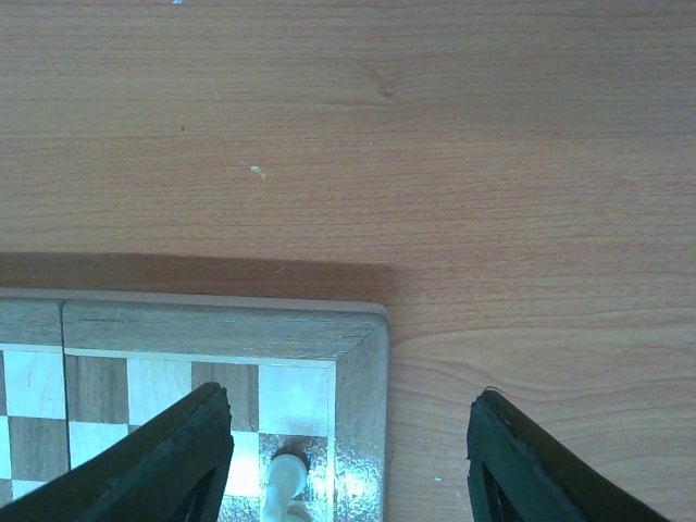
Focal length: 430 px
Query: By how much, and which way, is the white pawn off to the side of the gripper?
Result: Left 1.1 inches.
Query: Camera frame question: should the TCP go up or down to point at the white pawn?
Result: Down.
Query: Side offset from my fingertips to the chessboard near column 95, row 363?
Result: Left 4.5 inches.
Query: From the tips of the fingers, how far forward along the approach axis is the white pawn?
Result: ~1.9 inches.
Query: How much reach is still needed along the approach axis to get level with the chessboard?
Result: ~2.9 inches.
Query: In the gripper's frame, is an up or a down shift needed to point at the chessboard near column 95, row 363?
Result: Down.
